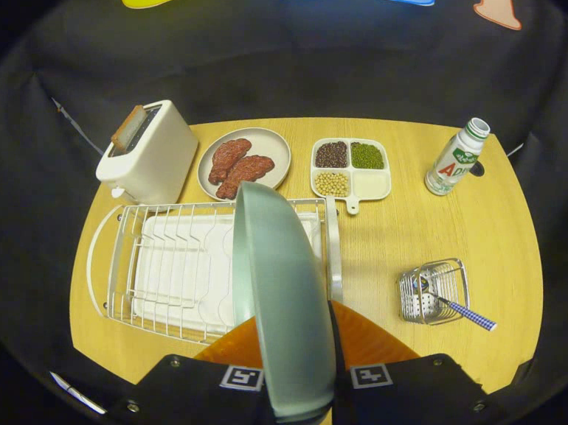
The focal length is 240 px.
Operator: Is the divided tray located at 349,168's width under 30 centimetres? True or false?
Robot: True.
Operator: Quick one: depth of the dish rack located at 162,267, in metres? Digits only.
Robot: 0.382
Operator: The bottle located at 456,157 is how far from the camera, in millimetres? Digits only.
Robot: 338
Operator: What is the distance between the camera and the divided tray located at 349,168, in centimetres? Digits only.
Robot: 46.6
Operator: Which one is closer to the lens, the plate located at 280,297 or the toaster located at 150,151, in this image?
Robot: plate
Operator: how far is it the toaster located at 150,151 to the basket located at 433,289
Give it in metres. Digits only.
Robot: 0.550
